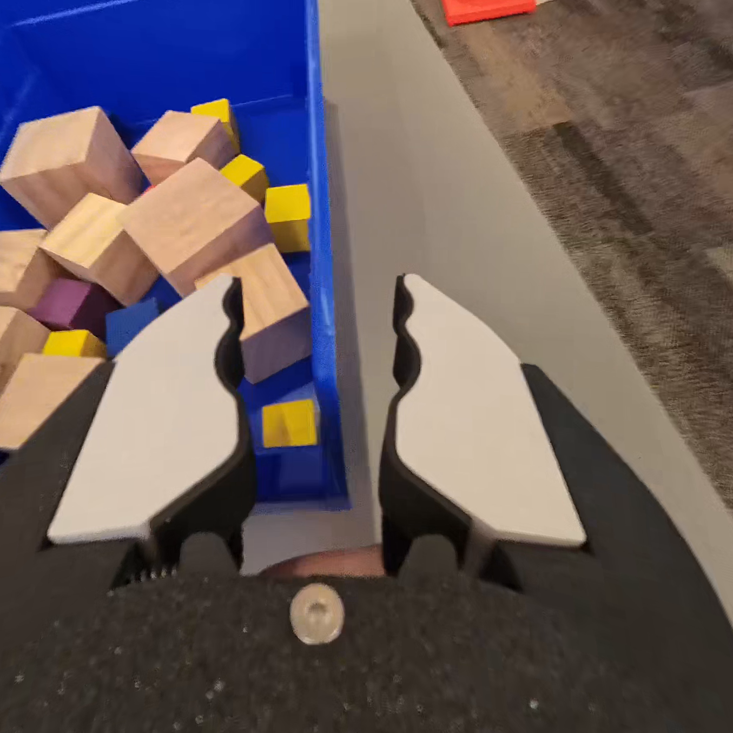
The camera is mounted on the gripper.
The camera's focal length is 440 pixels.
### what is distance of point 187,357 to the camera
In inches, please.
3.5

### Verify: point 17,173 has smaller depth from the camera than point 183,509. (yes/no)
no

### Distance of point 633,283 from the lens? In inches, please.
38.6

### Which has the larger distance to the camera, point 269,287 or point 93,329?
point 93,329

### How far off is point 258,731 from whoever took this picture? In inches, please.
1.8

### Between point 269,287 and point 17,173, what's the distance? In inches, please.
6.4

